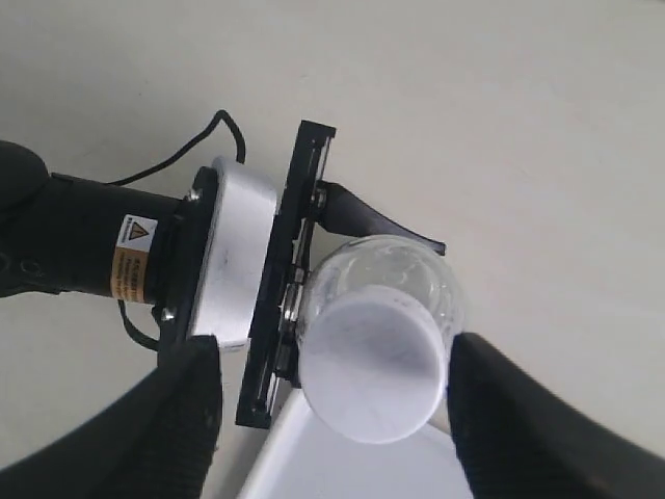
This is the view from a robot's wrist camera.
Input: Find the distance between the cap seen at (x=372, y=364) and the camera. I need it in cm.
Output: The camera is 12.4 centimeters from the cap seen at (x=372, y=364).
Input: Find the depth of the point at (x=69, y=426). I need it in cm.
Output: About 39.1 centimeters from the camera.
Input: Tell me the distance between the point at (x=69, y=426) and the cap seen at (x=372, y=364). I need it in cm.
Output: Around 35.8 centimeters.
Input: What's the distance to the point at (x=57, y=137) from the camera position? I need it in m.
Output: That's 0.418 meters.
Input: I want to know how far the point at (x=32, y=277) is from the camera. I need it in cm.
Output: About 23.8 centimeters.
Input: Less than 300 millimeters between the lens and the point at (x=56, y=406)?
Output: no
